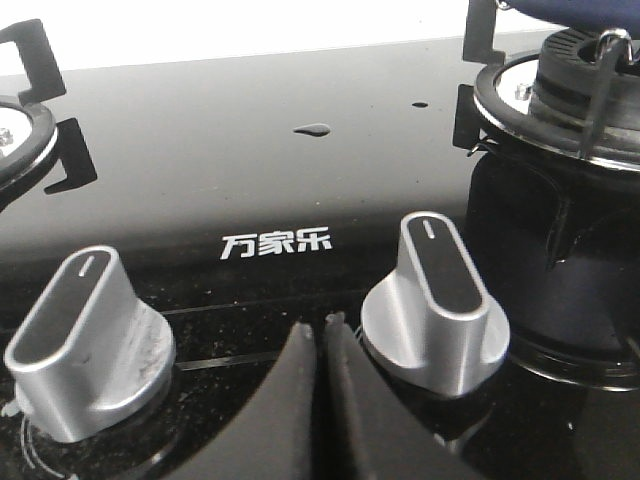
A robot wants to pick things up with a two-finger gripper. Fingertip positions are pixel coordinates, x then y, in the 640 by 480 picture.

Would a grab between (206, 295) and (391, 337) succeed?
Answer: No

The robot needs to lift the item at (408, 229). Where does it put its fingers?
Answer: [[327, 324], [548, 360]]

